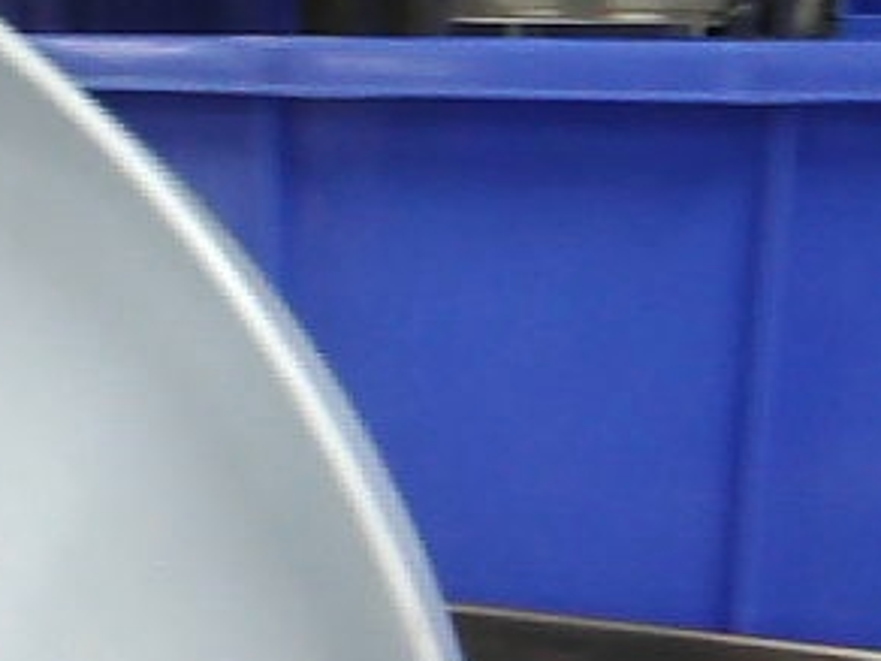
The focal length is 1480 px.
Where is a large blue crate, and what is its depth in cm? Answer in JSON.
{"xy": [758, 339], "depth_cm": 36.2}
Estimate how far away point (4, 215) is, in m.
0.126
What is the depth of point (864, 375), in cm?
36.1
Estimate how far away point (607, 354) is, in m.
0.371
